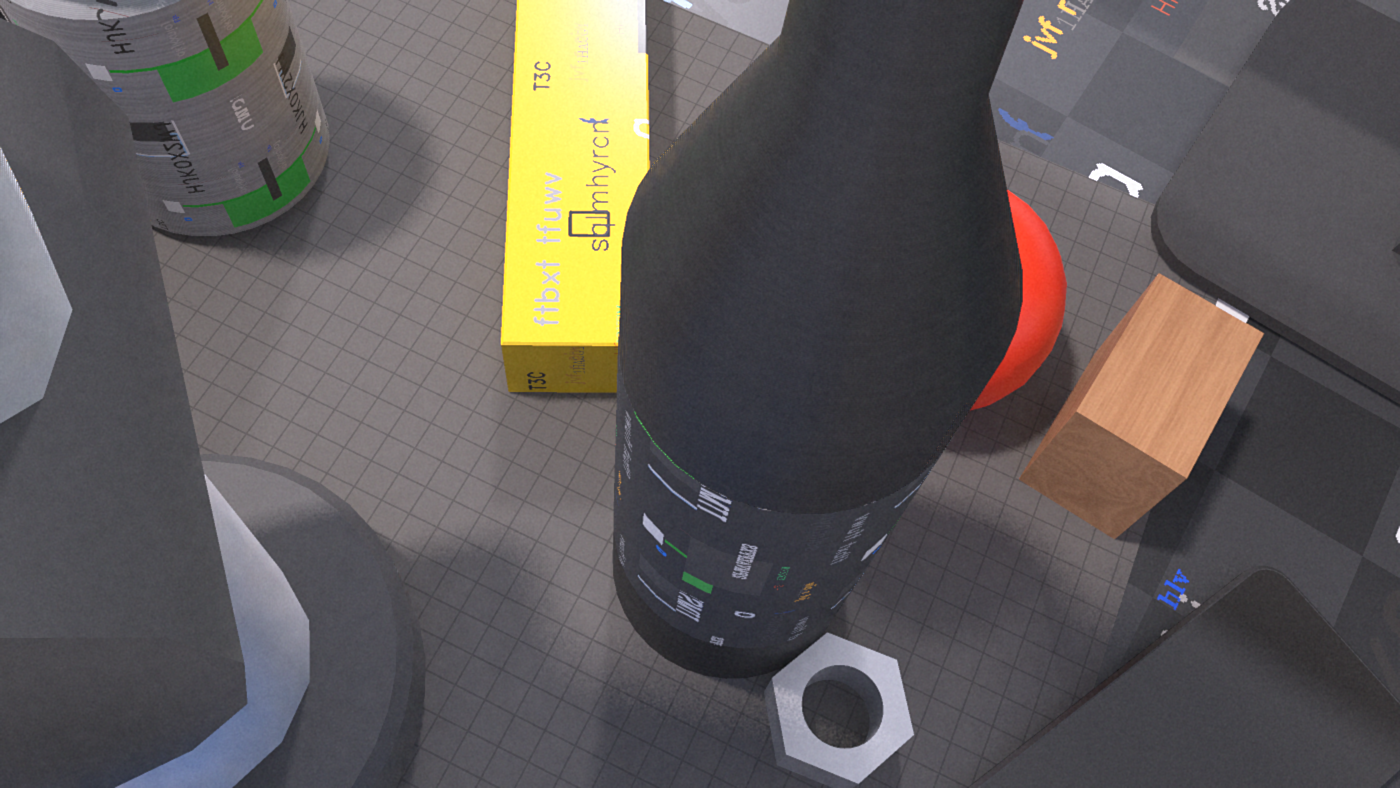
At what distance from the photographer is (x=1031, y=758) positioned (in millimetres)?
364

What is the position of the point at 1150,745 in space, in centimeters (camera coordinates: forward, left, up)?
(36.8, -13.8, -10.8)

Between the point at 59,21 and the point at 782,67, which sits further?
the point at 59,21

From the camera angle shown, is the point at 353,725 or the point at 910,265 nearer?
the point at 910,265

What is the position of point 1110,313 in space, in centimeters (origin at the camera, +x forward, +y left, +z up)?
(44.5, -15.2, 3.0)

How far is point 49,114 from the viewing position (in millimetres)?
194

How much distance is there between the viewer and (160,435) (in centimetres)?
18.4

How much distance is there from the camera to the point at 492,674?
371 millimetres

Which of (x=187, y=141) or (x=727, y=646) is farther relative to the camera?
(x=187, y=141)

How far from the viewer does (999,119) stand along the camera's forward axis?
481mm

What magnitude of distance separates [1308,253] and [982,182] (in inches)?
12.78

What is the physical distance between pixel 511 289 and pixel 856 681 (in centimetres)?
16.5

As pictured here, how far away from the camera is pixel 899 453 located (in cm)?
22.0

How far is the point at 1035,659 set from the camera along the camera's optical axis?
0.386 m

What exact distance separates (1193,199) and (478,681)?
1.038 ft

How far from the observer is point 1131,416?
0.363 meters

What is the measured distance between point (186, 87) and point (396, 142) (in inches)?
4.07

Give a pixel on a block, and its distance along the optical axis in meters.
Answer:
[1142,408], 0.365 meters
